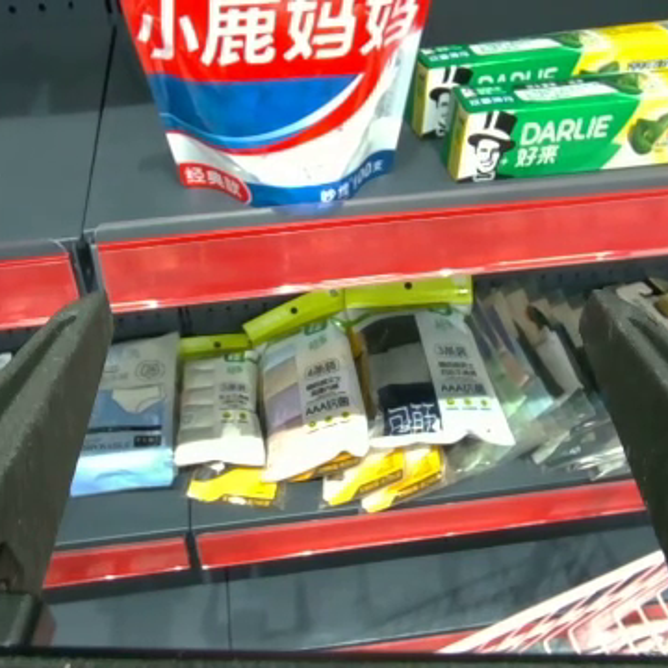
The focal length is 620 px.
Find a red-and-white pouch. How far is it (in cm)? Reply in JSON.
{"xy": [271, 84], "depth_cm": 27.9}
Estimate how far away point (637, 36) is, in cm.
38.4
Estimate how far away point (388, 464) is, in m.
0.65
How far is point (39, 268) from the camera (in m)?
0.32
